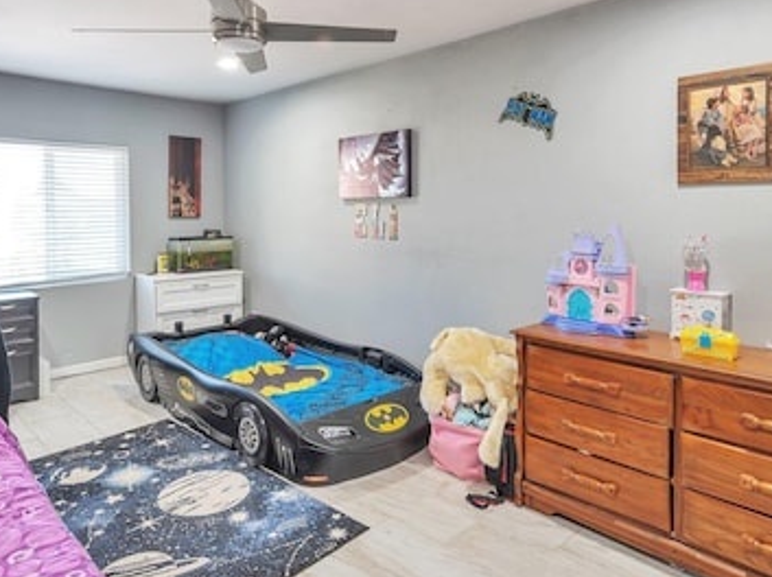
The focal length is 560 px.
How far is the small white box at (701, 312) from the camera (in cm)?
251.4
